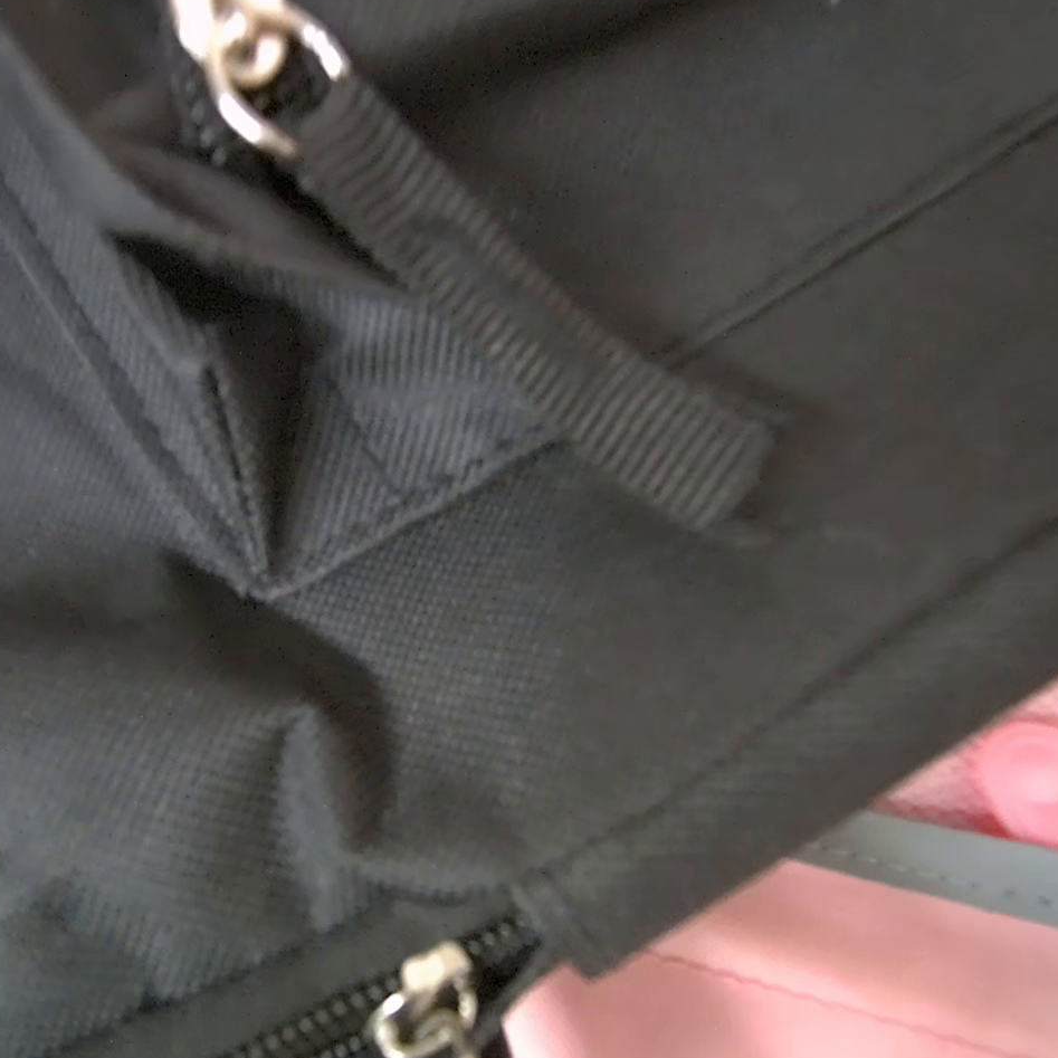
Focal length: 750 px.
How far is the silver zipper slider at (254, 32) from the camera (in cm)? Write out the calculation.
True size ≈ 1.0 cm
Edge pixels: (204, 74), (292, 2)
Size in pixels = √((292 - 204)² + (74 - 2)²) = 114 px
Distance from the camera = focal length · true size / size in pixels = 750 · 1.0 / 114 = 6.6 cm
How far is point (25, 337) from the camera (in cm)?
8.3
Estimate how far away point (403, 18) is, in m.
0.073
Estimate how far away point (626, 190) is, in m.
0.074
